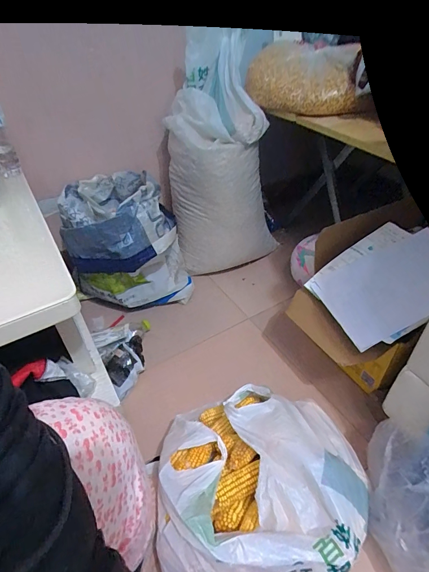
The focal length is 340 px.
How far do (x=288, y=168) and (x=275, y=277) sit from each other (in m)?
0.504

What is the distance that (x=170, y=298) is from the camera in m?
1.096

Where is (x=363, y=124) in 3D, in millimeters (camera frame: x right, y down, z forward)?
(420, -455, 958)

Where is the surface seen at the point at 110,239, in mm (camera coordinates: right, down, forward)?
(-267, -120, 874)

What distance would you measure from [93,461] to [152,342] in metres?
0.723

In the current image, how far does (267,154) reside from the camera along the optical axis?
4.343 ft

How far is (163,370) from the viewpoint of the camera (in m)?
0.965

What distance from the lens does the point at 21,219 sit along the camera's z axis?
81.8cm

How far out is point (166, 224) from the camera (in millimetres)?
1001

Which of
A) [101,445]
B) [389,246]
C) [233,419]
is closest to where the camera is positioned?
[101,445]

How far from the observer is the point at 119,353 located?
929mm

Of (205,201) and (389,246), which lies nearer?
(389,246)

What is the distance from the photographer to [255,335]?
40.20 inches

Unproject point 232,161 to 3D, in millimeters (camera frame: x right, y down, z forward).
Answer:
(49, -346, 939)

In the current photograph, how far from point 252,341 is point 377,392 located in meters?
0.351

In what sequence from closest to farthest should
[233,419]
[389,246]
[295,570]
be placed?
[295,570], [233,419], [389,246]

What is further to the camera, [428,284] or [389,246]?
[389,246]

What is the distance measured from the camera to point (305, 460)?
578mm

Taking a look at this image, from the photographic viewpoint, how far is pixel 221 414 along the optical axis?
0.794 m

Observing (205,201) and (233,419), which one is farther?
(205,201)

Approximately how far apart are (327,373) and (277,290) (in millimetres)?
356

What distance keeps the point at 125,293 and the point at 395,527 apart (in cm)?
84.1

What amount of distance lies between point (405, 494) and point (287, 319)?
57.9cm
